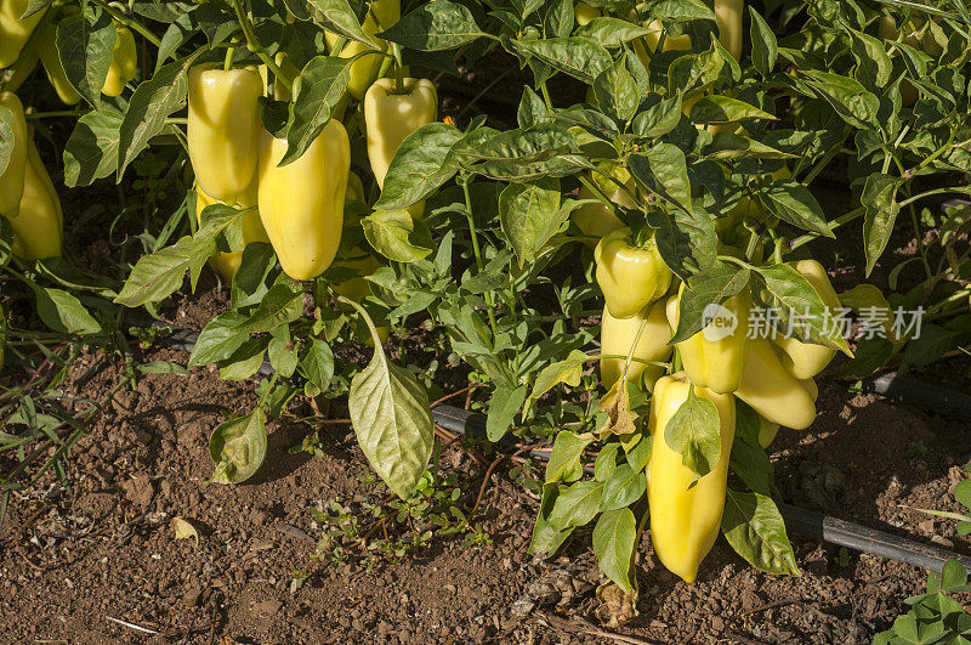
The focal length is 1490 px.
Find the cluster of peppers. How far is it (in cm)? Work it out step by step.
Location: (698, 377)
Endpoints: (614, 169), (694, 577)
Size in pixels = sqrt((694 - 614)**2 + (577 - 169)**2) = 416 px
True size ~ 24.0 cm
Depth = focal length * true size / size in pixels = 1490 * 24.0 / 416 = 86.0 cm
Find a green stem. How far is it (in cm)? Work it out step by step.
Location: (478, 255)
Endpoints: (464, 181), (494, 339)
Size in pixels = sqrt((494 - 464)**2 + (339 - 181)**2) = 161 px
True size ~ 9.7 cm
Depth = focal length * true size / size in pixels = 1490 * 9.7 / 161 = 89.8 cm
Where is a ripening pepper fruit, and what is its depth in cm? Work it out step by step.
Location: (681, 486)
Endpoints: (686, 377), (686, 581)
Size in pixels = 581 - 377 = 204 px
True size ~ 11.9 cm
Depth = focal length * true size / size in pixels = 1490 * 11.9 / 204 = 86.9 cm
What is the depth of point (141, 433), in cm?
101.9
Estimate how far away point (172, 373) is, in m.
1.045
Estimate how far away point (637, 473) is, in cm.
88.5
